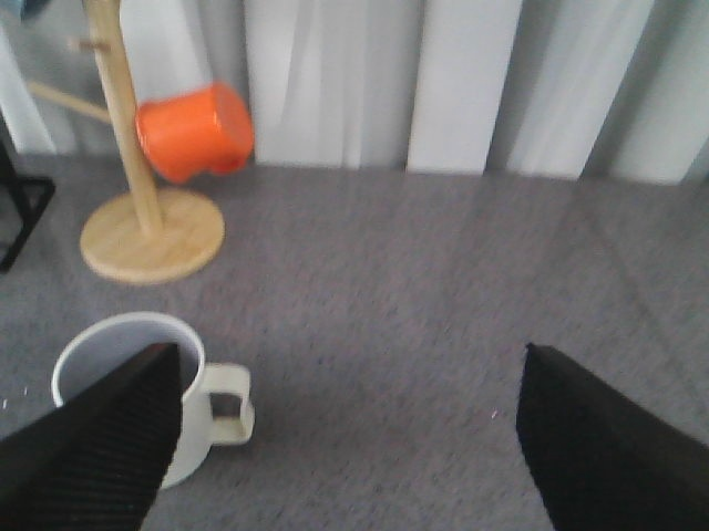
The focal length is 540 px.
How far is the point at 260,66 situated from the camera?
56.1 cm

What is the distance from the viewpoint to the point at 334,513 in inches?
14.45

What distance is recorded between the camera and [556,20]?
1.742 ft

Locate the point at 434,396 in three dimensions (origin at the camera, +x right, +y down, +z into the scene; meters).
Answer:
(0.067, 0.115, 0.437)

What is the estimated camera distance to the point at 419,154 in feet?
2.083

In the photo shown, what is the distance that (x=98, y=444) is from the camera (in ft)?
0.266

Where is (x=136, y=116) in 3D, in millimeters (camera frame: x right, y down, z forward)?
(-172, -110, 442)

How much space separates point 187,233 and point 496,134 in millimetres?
362

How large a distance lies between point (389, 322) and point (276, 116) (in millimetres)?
269

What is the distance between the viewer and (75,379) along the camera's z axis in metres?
0.331

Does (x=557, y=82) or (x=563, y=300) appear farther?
(x=557, y=82)

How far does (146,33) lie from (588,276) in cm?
49.0

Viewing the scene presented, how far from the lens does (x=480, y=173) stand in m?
0.658

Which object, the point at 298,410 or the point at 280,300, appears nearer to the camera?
the point at 298,410

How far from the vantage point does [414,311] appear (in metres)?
0.496

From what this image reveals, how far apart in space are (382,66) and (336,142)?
102mm

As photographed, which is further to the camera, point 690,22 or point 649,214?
point 649,214
